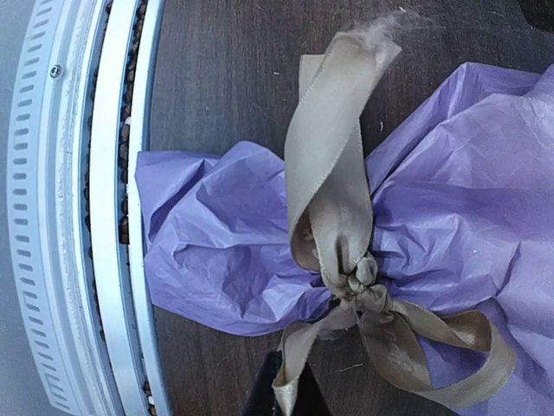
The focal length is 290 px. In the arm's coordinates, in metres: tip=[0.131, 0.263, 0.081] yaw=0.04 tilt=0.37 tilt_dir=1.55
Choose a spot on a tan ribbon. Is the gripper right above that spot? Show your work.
Tan ribbon: pixel (322, 249)
Spot straight below the gripper: (284, 335)
Gap right in the image ≈ 0.013 m
Gap up in the image ≈ 0.041 m
Image right, in the arm's axes = (cos(yaw), sin(yaw)) = (cos(0.04), sin(0.04)) = (0.999, 0.040)
Image up, in the arm's axes = (-sin(yaw), cos(yaw)) = (-0.040, 0.999)
Move = gap right * image right + gap up * image up = 0.013 * (0.999, 0.040) + 0.041 * (-0.040, 0.999) = (0.011, 0.041) m
New position = tip + move = (0.131, 0.263) + (0.011, 0.041) = (0.142, 0.304) m
Distance to move = sqrt(0.011^2 + 0.041^2) = 0.042 m
Lined up (within 0.02 m)? 0.042 >= 0.02, so no
